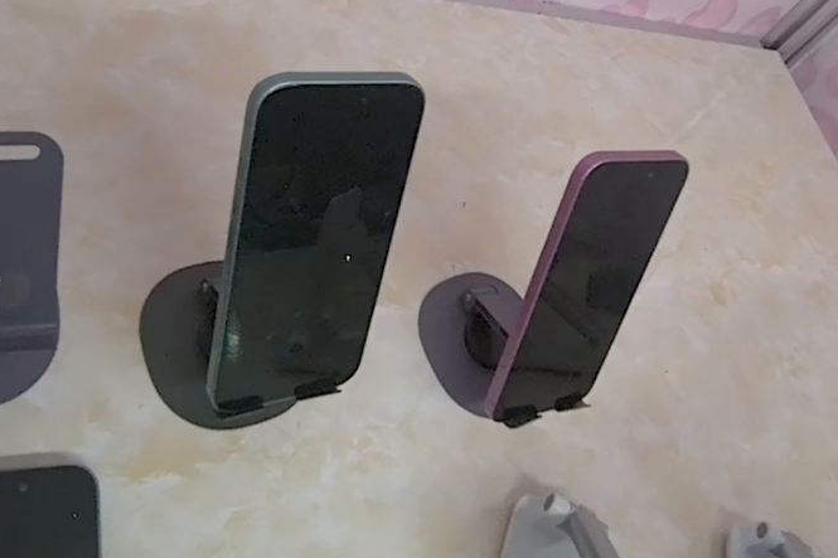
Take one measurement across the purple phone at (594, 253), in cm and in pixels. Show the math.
Actual span ~ 14.9 cm
Edges: (522, 421), (639, 152)
Apparent span = sqrt((639 - 522)**2 + (421 - 152)**2) = 293 px
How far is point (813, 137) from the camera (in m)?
0.80
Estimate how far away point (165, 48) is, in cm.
48.9
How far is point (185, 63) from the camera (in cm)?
49.1
